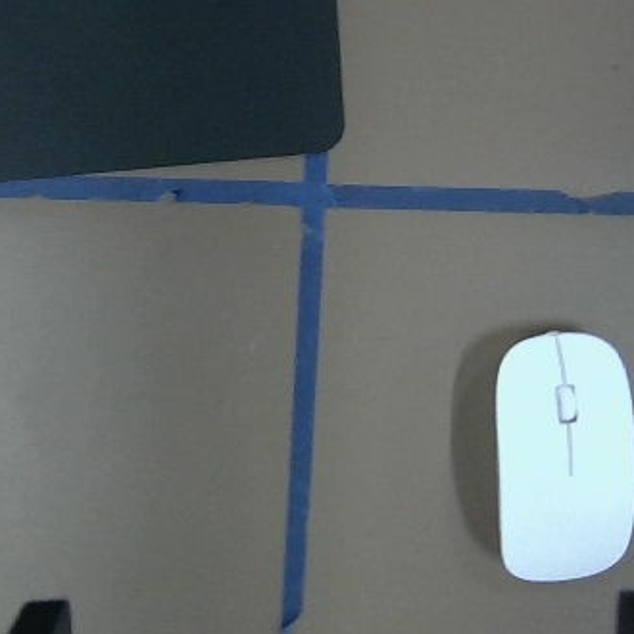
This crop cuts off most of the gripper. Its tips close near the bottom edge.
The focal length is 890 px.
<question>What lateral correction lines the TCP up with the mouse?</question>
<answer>Roughly 10.8 centimeters to the right for the mouse.</answer>
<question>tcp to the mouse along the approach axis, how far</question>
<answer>Around 20.8 centimeters forward.</answer>
